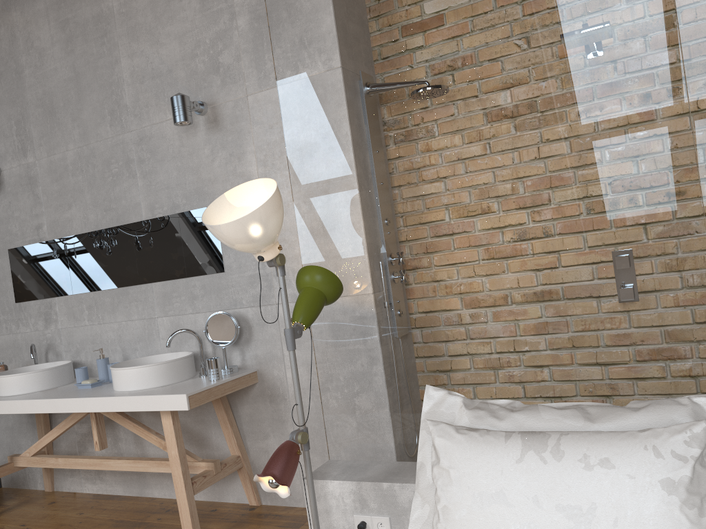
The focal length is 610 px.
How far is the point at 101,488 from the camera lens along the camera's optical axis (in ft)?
13.1

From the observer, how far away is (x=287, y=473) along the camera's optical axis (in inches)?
76.0

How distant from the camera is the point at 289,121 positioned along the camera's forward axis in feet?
7.99

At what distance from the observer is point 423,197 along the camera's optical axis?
220cm

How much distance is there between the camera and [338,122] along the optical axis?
234 centimetres

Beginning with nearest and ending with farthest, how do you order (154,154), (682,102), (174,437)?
(682,102) < (174,437) < (154,154)

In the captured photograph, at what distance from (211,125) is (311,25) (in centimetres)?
122

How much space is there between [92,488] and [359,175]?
3036 mm

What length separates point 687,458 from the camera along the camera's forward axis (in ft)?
4.68

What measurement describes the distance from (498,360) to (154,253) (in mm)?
2298

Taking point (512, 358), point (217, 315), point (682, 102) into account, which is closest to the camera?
point (682, 102)

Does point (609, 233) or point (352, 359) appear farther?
point (352, 359)

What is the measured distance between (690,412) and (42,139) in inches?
157

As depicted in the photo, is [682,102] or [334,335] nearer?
[682,102]

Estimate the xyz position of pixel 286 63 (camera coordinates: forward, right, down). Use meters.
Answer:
(2.42, -0.26, -0.80)

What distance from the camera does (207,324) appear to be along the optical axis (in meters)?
3.33

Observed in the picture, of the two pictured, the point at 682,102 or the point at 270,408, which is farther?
the point at 270,408

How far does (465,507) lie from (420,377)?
71 centimetres

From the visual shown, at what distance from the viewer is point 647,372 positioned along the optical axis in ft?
6.28

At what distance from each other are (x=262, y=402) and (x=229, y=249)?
864mm

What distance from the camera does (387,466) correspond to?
2.28m

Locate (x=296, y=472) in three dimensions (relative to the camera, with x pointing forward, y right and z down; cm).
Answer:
(329, -30, 112)

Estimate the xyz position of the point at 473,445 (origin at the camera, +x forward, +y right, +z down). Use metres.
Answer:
(1.65, 0.32, 0.49)
